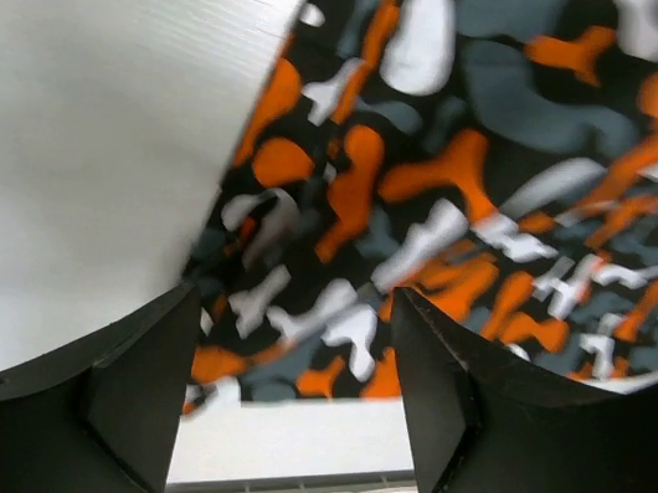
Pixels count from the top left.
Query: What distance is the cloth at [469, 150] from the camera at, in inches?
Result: 9.2 inches
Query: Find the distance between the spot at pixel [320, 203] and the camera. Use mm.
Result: 234 millimeters
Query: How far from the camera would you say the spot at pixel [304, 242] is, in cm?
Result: 24.0 centimeters
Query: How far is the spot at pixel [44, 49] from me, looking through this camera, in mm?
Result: 159 millimeters
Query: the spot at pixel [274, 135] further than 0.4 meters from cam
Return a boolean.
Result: false
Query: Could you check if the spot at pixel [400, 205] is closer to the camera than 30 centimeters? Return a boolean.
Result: true
